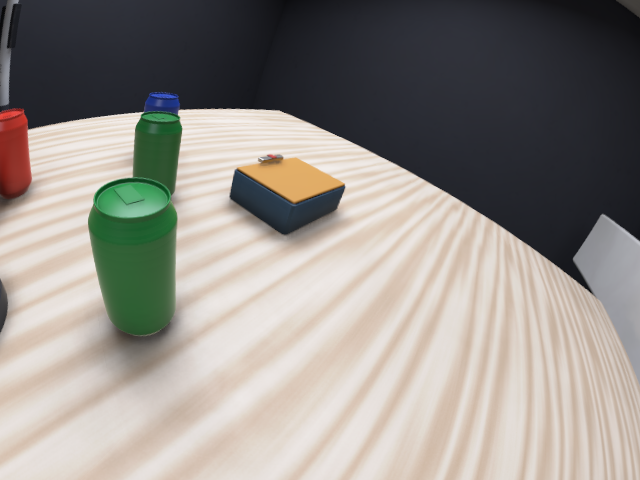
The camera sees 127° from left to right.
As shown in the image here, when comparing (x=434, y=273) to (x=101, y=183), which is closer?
(x=101, y=183)

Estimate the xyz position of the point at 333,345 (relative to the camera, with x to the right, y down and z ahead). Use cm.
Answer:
(1.3, 10.4, 27.1)

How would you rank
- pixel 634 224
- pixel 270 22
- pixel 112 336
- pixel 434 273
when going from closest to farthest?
pixel 112 336 < pixel 434 273 < pixel 634 224 < pixel 270 22

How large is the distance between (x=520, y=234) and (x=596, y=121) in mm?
1079

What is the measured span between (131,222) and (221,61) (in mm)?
2538

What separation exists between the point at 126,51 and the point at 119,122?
4.744ft

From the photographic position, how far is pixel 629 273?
73.0 centimetres

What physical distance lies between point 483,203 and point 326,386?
6.992 feet

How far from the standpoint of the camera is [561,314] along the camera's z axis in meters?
0.503

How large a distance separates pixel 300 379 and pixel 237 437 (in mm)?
77

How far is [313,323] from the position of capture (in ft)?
0.941

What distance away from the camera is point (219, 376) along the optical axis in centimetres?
20.4

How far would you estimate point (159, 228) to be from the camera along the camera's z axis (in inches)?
6.31

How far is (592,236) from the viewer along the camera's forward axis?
118.2 cm

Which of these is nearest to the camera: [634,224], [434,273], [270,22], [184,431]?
[184,431]

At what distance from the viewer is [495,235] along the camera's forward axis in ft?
2.545

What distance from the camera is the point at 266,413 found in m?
0.192

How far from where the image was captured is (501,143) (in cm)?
171.3

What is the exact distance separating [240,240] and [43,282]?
0.245 m

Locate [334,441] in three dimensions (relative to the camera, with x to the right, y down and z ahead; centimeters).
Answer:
(1.1, 15.7, 18.7)

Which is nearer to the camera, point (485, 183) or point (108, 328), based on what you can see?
point (108, 328)

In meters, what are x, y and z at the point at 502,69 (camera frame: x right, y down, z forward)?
(1.297, -1.212, 1.513)

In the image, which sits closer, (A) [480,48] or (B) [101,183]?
(B) [101,183]
